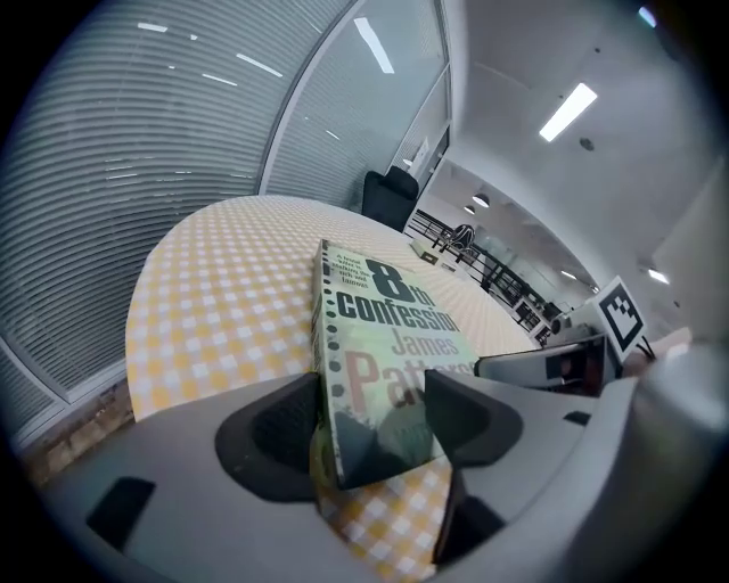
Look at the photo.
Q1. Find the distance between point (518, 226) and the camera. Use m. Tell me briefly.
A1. Depth: 3.52 m.

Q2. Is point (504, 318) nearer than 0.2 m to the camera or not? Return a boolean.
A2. False

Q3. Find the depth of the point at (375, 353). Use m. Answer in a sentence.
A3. I'd say 0.11 m.

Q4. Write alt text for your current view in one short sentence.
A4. A gripper holds a James Patterson paperback over a table with a yellow-and-white checked cloth.

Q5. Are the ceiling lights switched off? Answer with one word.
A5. No

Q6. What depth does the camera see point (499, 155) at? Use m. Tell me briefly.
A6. 2.19 m, roughly.

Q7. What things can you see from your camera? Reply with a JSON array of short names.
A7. ["paperback book", "checked tablecloth", "table", "gripper fingers", "black chair", "window blinds", "ceiling lights", "black-and-white square marker", "railing"]

